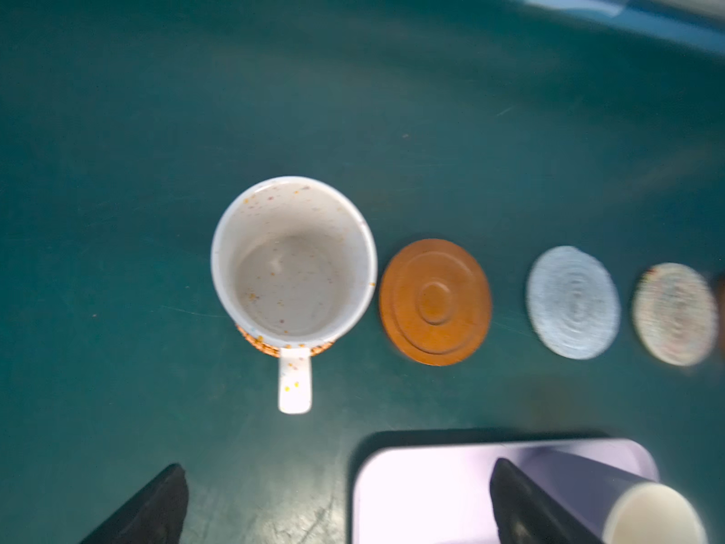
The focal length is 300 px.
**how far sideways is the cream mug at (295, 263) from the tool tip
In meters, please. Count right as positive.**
-0.032

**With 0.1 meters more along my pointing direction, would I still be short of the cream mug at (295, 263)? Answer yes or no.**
Yes

